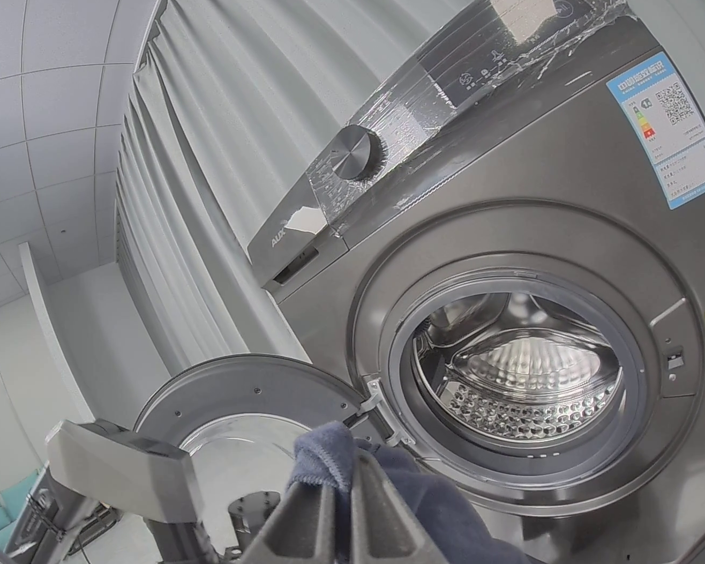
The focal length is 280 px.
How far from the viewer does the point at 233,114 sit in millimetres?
1121

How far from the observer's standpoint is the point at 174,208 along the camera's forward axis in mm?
1418

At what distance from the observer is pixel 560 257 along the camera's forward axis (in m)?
0.228

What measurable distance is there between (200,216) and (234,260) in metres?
0.360

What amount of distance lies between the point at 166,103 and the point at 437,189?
203.5cm

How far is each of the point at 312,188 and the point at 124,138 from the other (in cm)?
266.1

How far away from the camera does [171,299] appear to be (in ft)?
6.556

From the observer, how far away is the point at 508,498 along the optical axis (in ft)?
1.101

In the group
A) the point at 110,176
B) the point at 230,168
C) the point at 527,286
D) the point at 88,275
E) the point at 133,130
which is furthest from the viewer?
the point at 88,275

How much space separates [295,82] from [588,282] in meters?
1.088

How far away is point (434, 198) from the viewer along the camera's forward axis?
0.271 m

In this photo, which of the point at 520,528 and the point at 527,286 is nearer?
the point at 527,286

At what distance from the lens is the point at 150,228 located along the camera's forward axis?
1826 millimetres

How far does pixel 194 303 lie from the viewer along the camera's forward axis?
5.478ft

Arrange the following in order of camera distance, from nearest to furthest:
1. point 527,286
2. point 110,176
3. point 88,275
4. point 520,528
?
point 527,286
point 520,528
point 110,176
point 88,275

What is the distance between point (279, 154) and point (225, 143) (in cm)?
40.1

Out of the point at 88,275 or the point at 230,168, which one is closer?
the point at 230,168

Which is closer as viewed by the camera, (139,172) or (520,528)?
(520,528)

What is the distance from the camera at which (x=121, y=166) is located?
2063 mm

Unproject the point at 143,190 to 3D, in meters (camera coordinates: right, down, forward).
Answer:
(-1.549, -0.719, 1.726)

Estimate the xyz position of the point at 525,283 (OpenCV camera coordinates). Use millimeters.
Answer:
(168, -1, 247)

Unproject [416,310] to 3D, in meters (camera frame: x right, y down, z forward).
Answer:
(0.078, 0.034, 0.333)

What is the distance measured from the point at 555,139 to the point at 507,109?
0.047 metres
